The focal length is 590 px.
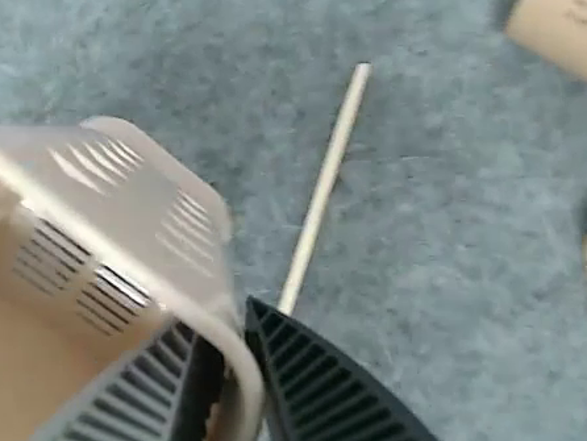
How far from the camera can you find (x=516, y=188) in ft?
0.85

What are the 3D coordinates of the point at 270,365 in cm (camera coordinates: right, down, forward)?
(-0.4, 2.6, 10.7)

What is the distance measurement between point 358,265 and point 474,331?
0.06 metres

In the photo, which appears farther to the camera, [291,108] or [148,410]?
[291,108]

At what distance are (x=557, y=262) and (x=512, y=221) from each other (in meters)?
0.03

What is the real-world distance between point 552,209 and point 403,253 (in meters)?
0.07

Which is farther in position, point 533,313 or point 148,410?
point 533,313

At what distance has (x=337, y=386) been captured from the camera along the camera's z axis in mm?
100

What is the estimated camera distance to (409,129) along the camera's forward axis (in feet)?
0.87

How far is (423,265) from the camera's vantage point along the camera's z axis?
0.26 meters

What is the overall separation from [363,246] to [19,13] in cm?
19.9

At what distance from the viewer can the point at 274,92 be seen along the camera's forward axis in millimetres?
273

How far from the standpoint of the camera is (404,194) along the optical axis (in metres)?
0.26

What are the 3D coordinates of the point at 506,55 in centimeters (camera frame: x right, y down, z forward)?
(9.3, -7.2, 26.7)

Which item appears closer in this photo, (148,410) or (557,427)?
(148,410)

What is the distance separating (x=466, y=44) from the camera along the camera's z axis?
0.883 ft

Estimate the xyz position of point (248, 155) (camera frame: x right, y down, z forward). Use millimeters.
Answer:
(-21, -29, 270)

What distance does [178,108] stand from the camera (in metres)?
0.28

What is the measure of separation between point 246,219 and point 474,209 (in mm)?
99

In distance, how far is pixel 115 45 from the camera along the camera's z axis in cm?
28.4

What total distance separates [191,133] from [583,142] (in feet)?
0.56
